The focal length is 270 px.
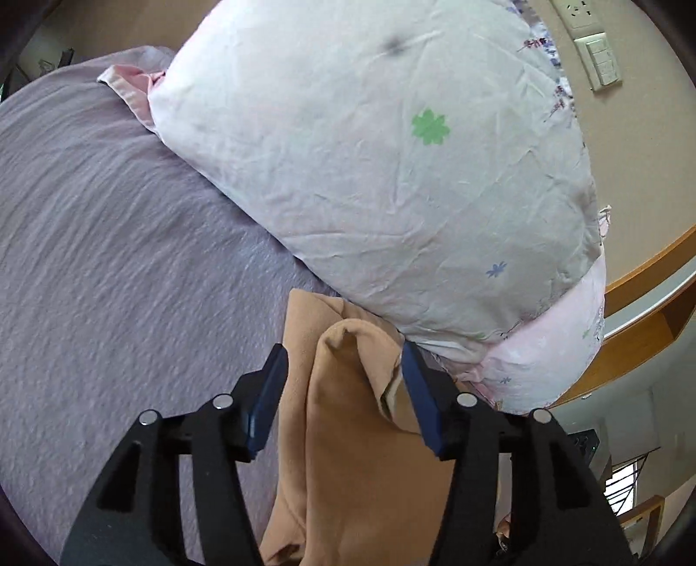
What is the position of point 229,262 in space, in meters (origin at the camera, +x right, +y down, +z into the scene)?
(-0.071, -0.015, 0.158)

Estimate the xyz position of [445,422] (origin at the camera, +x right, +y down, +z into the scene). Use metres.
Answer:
(0.032, 0.042, 0.071)

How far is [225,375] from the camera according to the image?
126 mm

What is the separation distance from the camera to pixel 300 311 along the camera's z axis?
179 millimetres

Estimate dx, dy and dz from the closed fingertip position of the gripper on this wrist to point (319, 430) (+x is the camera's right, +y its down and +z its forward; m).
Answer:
(-0.012, 0.046, 0.005)

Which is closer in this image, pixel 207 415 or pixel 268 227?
pixel 207 415

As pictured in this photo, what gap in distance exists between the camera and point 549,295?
0.288 meters

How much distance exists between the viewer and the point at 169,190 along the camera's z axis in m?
0.137

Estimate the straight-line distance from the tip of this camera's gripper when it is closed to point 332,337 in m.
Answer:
0.036

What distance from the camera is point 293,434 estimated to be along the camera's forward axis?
0.132m

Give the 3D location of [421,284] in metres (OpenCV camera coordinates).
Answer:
(0.078, -0.003, 0.256)

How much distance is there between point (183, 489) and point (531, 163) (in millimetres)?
343

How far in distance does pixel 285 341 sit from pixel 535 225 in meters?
0.265

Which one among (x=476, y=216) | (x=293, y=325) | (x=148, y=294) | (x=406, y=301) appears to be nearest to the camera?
(x=148, y=294)

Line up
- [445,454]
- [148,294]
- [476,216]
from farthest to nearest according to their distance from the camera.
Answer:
[476,216] > [148,294] > [445,454]

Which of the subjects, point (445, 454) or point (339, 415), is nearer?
point (445, 454)

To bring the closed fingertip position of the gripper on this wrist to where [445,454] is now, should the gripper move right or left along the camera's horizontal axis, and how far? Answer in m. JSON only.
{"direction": "right", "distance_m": 0.032}

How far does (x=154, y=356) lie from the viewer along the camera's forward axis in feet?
0.327

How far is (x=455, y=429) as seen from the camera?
6.8cm

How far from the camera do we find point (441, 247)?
22.7 centimetres

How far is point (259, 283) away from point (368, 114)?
0.453 ft

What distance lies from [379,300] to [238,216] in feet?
0.487

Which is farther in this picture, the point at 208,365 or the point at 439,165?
the point at 439,165

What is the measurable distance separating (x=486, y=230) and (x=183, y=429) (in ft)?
0.851

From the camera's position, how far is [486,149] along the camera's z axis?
0.174m

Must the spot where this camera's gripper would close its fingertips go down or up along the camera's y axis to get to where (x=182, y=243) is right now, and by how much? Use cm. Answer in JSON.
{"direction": "up", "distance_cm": 6.0}

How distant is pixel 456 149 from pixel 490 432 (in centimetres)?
19.1
